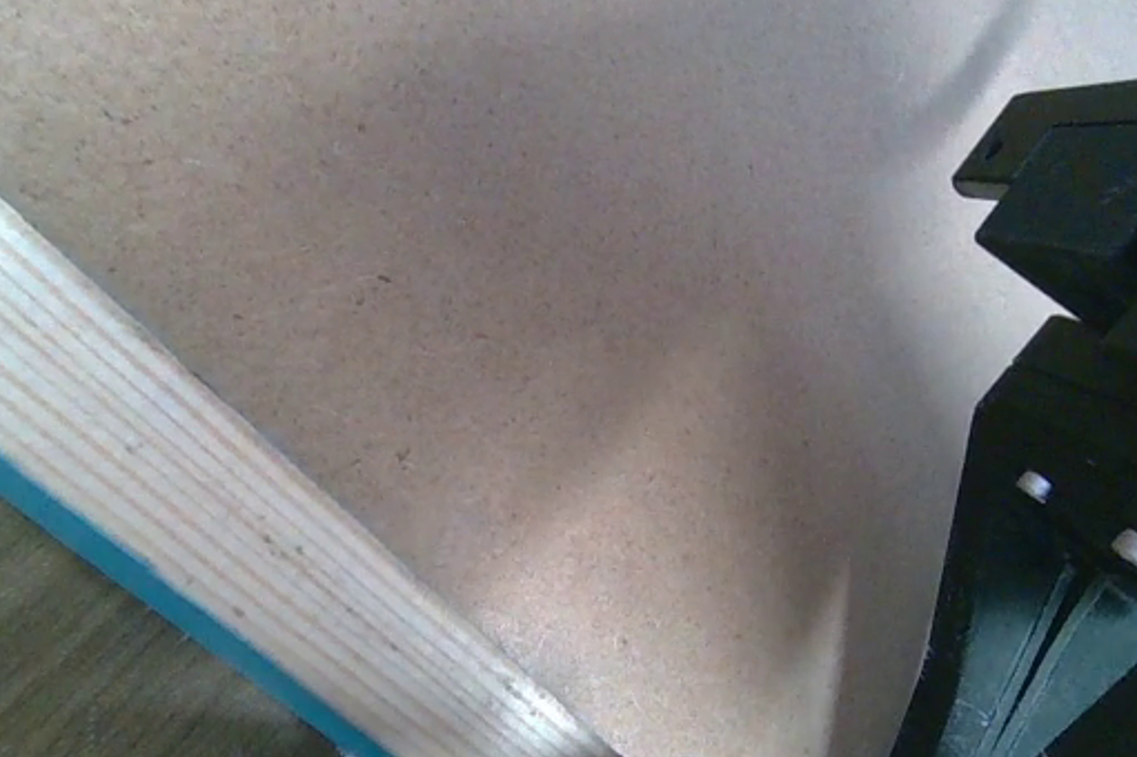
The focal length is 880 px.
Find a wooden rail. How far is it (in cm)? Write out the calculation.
Pixel: (143, 502)
Edges: (138, 596), (270, 448)
Size in the image = sqrt((270 - 138)^2 + (596 - 448)^2) = 198 px
True size: about 1.8 cm
Distance = focal length * true size / size in the image = 880 * 1.8 / 198 = 8.0 cm
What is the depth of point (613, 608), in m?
0.117
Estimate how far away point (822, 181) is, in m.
0.153
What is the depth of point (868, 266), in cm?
16.0
